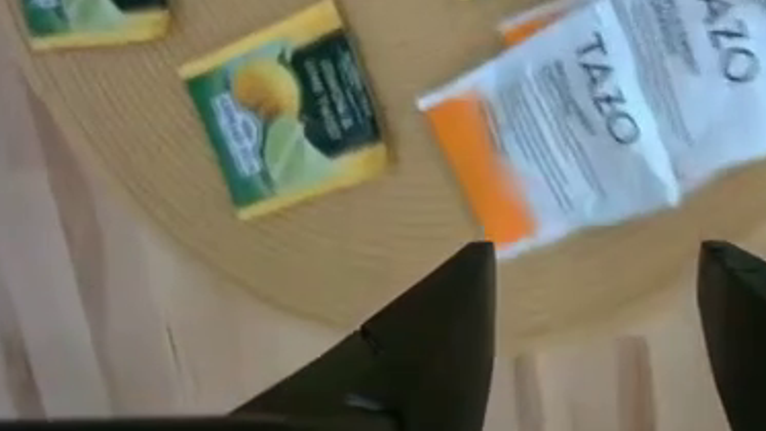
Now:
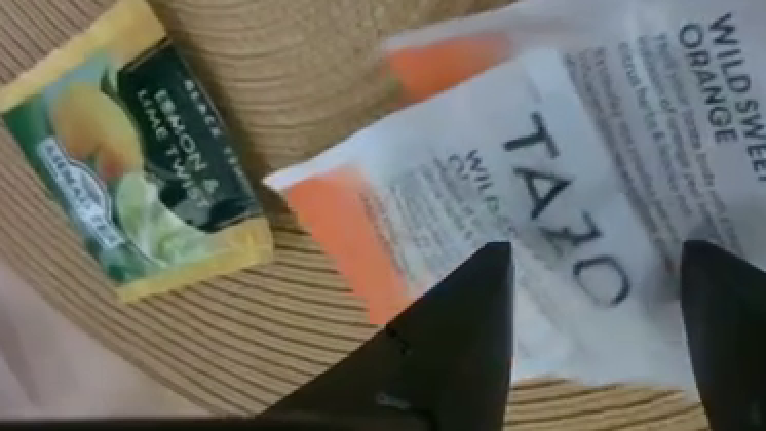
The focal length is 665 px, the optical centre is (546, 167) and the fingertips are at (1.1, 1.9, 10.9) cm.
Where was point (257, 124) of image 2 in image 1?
[387, 85]
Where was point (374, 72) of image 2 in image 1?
[475, 49]
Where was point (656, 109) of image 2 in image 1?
[647, 34]
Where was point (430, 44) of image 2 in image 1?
[523, 19]
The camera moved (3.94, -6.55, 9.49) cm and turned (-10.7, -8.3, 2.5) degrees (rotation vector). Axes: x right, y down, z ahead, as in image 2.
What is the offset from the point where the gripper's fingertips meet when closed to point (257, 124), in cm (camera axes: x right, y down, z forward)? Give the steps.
Same point in image 1: (387, 85)
Lens distortion: small
With the camera's turn undone = (387, 85) rotated by (10.7, 8.3, -2.5) degrees = (476, -37)
Disparity in x = 476 - 257 = 219 px
Pixels from centre = 476 - 546 = -70 px
Depth = (focal length · move right - pixels from centre · move ahead) / disparity = (665 · 3.94 - (-70) · 9.49) / 219 = (2620.1 - (-664.3)) / 219 = 3284.4 / 219 = 15.0 cm
Right of the camera = (x - centre x) · depth / focal length = (257 - 546) · 15.0 / 665 = -6.5 cm
Down from the camera = (y - centre y) · depth / focal length = (124 - 167) · 15.0 / 665 = -1.0 cm
From the fingertips = (right, down, depth) - fingertips = (-6.5, -1.0, 15.0) - (1.1, 1.9, 10.9) = (-7.6, -2.9, 4.1) cm
Between the fingers? no
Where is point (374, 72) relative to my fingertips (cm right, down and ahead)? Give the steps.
Same point in image 1: (475, 49)
Lens distortion: small
With the camera's turn undone = (475, 49) rotated by (10.7, 8.3, -2.5) degrees = (563, -83)
Disparity in x = 563 - 374 = 189 px
Pixels from centre = 563 - 546 = 17 px
Depth = (focal length · move right - pixels from centre · move ahead) / disparity = (665 · 3.94 - 17 · 9.49) / 189 = (2620.1 - 161.33) / 189 = 2458.77 / 189 = 13.0 cm
Right of the camera = (x - centre x) · depth / focal length = (374 - 546) · 13.0 / 665 = -3.4 cm
Down from the camera = (y - centre y) · depth / focal length = (72 - 167) · 13.0 / 665 = -1.9 cm
From the fingertips = (right, down, depth) - fingertips = (-3.4, -1.9, 13.0) - (1.1, 1.9, 10.9) = (-4.5, -3.8, 2.1) cm
Between the fingers? no
